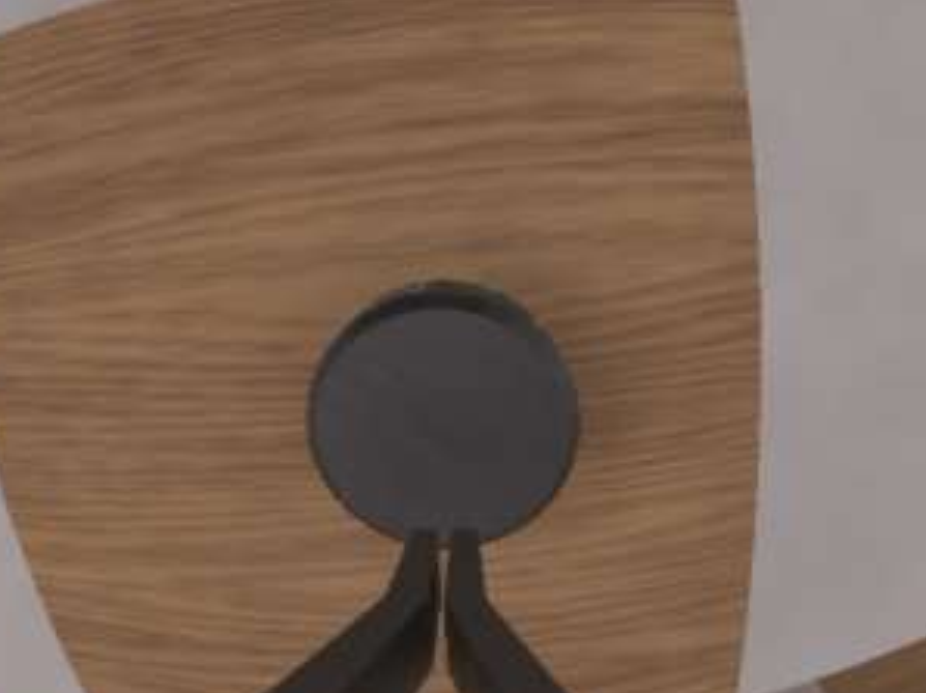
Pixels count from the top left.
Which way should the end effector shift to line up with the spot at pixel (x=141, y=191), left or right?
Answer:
Pretty sure it's left.
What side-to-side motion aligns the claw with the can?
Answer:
For the can: 0.7 cm left.
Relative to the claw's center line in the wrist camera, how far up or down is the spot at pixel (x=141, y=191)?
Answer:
You need 7.0 cm up.
